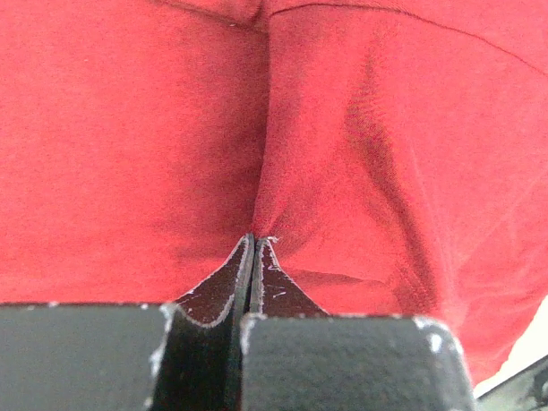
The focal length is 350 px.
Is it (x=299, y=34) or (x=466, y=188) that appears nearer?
(x=299, y=34)

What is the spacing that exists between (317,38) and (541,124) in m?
0.159

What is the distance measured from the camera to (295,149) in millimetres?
167

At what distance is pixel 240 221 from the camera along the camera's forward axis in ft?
0.567

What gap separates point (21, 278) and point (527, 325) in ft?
1.127

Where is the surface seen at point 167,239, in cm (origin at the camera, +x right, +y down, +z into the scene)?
(-5.0, 1.6, 16.4)

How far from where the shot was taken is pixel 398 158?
186 millimetres

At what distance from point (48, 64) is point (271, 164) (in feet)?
0.315

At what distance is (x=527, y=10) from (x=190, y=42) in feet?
0.576

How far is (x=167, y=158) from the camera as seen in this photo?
151 mm

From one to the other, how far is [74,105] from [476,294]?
0.268 meters

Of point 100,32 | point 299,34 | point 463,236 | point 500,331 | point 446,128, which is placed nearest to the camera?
point 100,32

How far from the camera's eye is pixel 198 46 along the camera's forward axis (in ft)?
0.459

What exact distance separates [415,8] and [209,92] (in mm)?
104

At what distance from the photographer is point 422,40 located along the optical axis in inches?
6.66

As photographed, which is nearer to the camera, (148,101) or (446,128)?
(148,101)

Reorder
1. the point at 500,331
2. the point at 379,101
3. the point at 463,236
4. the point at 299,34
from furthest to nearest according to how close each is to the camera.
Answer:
the point at 500,331 → the point at 463,236 → the point at 379,101 → the point at 299,34

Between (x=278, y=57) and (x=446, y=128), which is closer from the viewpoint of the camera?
(x=278, y=57)

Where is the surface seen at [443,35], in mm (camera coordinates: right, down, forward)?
(84, -84, 172)

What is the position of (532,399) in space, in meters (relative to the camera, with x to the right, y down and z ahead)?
(0.248, 0.187, 0.336)

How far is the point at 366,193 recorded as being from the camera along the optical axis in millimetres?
193

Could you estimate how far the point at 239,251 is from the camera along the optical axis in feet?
0.410

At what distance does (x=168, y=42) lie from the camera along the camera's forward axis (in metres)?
0.136
